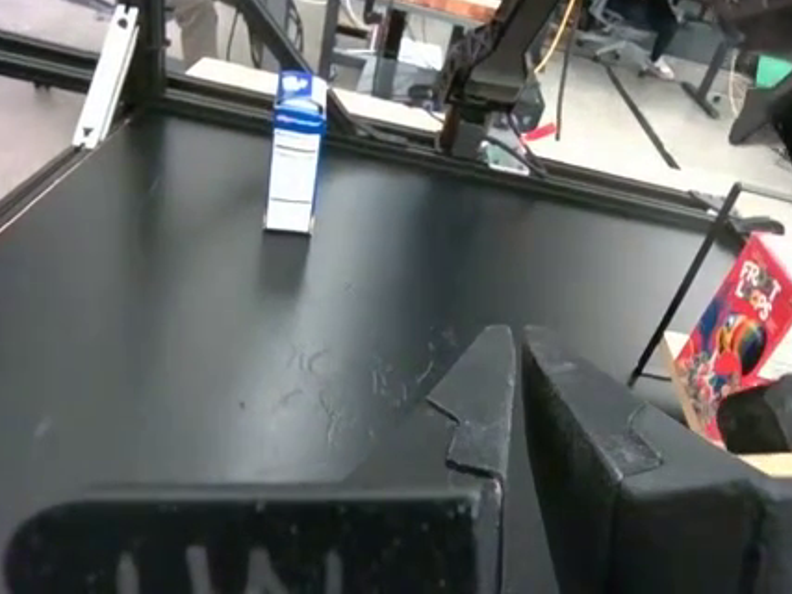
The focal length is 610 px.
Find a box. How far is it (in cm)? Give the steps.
Location: (299, 104)
Edges: (290, 230), (303, 73)
Span in pixels = sqrt((303 - 290)**2 + (230 - 73)**2) = 158 px
Physical span ~ 13.6 cm
Depth = focal length * physical span / span in pixels = 610 * 13.6 / 158 = 52.5 cm
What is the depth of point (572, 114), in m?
3.645
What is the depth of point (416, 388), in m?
0.432
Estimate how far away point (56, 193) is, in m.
0.505
